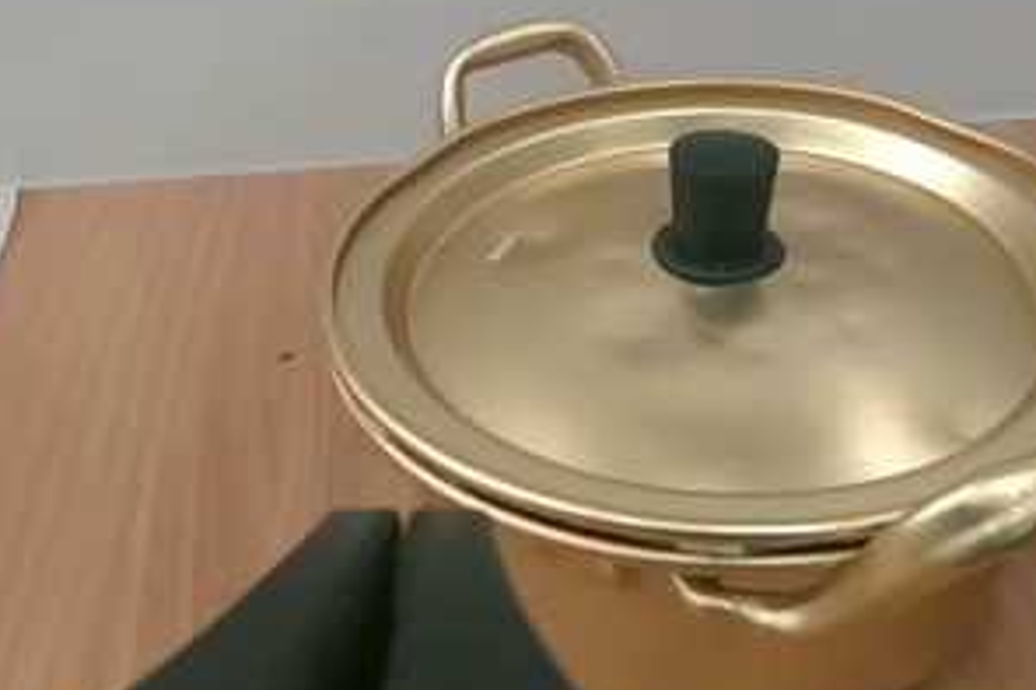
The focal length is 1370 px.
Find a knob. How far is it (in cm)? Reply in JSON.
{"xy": [722, 208], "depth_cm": 27.3}
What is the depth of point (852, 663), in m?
0.253
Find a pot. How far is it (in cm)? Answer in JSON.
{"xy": [757, 646], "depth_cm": 24.3}
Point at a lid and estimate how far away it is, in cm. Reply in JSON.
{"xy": [740, 330], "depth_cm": 26.4}
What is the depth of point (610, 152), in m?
0.346
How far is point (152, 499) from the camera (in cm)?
34.4
